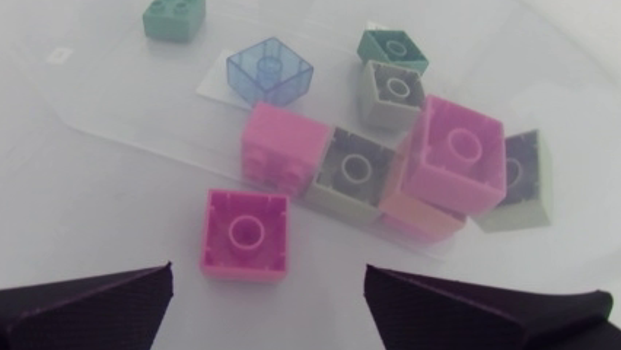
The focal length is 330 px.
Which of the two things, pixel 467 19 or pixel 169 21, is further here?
pixel 467 19

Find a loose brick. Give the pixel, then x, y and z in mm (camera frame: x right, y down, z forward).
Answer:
(245,234), at (-25, 23, 125)

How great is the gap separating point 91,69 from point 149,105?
57mm

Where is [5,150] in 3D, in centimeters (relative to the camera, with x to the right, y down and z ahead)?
(-17.2, -1.6, 12.9)

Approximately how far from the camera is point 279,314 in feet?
0.418

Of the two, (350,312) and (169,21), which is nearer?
(350,312)

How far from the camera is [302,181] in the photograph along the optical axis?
13.7 cm

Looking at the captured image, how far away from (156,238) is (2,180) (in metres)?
0.103

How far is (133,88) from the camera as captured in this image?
165 mm

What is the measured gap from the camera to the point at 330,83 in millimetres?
194

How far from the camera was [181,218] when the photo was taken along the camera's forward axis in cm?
13.7

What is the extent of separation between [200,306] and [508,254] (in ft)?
0.550

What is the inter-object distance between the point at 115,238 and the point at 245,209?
61 millimetres

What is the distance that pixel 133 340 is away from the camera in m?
0.066

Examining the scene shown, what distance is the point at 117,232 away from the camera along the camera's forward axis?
0.417ft

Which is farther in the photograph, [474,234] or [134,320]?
[474,234]

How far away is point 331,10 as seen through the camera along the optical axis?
9.21 inches

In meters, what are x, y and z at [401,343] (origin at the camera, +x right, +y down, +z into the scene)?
(0.026, 0.045, 0.079)
